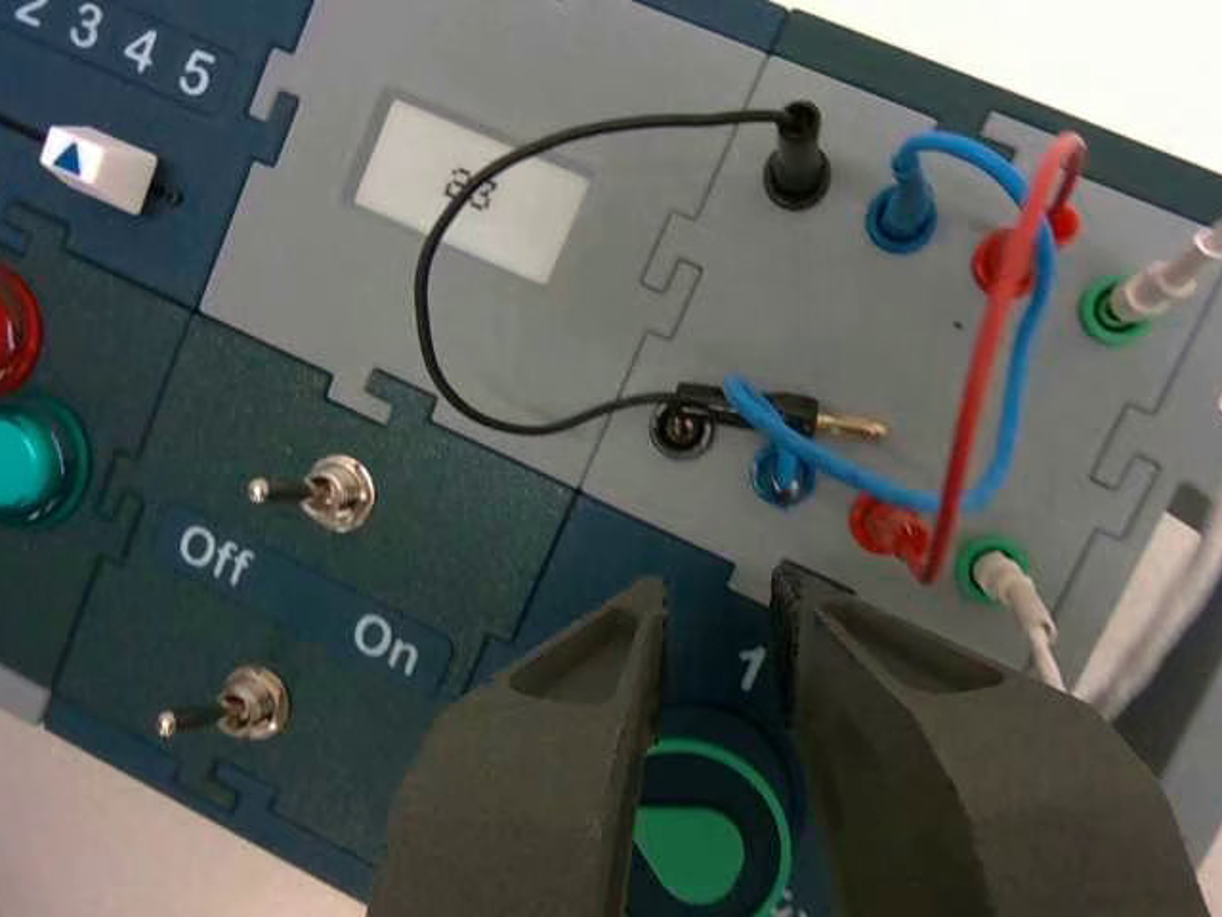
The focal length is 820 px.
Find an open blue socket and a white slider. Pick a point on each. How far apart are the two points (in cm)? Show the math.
Open blue socket: pixel (781, 480), depth ≈ 16.8 cm
White slider: pixel (98, 163), depth ≈ 17.3 cm
Offset in the image plane ≈ 16.1 cm
Depth offset = 17.3 - 16.8 = 0.5 cm
Distance = √(offset in the image plane² + depth offset²) = √(16.1² + 0.5²) = 16.1 cm
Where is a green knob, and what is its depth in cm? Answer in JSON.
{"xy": [690, 843], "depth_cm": 15.4}
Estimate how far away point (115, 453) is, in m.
0.191
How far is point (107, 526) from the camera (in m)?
0.192
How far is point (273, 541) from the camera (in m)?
0.186
